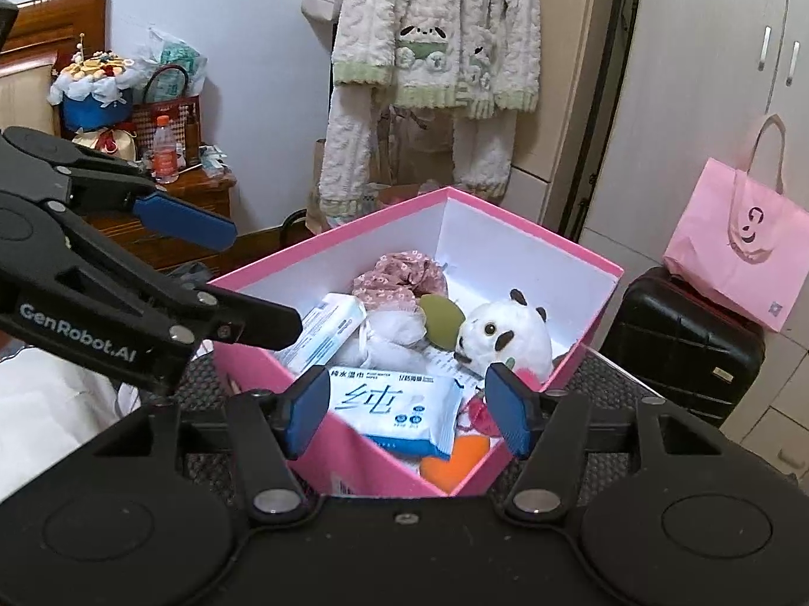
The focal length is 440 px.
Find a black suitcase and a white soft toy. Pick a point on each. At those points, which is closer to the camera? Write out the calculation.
Black suitcase: at (689, 347), depth ≈ 75.5 cm
White soft toy: at (502, 331), depth ≈ 34.8 cm
Depths: 34.8 < 75.5
Closer: white soft toy
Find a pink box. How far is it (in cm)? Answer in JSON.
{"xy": [492, 251], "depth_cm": 45.1}
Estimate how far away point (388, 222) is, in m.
0.408
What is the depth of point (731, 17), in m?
0.625
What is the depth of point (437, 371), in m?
0.385
